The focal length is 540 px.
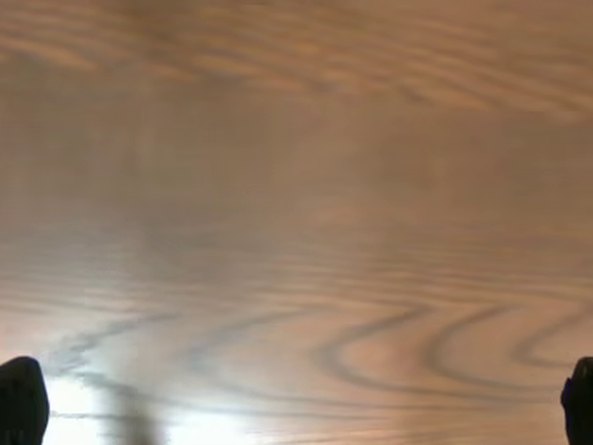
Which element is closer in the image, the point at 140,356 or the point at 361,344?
the point at 140,356

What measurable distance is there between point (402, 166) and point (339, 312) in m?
0.136

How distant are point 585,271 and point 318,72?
12.93 inches

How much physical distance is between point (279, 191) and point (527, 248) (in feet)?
0.806

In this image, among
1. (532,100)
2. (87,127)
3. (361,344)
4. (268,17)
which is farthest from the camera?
(532,100)

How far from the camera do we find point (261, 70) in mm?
427

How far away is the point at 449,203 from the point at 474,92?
0.103m

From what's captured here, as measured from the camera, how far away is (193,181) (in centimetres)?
41.7

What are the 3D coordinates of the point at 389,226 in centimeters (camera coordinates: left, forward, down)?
(-8.0, 46.6, 0.3)

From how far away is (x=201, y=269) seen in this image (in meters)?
0.424

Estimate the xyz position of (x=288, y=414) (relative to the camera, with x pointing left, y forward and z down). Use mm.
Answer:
(7, 450, 157)

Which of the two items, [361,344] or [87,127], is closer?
[87,127]

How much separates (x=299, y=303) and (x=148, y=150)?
0.171 meters

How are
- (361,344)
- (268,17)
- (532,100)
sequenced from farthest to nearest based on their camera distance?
(532,100) > (361,344) > (268,17)

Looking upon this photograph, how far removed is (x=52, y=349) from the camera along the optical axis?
0.398 m

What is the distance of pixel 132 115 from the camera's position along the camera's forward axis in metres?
0.402

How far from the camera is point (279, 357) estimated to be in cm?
44.6

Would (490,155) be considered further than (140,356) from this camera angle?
Yes

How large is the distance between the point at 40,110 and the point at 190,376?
22.8cm

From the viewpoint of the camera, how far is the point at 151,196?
1.345ft

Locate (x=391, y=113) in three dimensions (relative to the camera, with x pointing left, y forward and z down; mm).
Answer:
(-81, 460, -94)

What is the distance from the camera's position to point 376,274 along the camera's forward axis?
0.465 m

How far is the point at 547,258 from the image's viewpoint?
51.3 cm
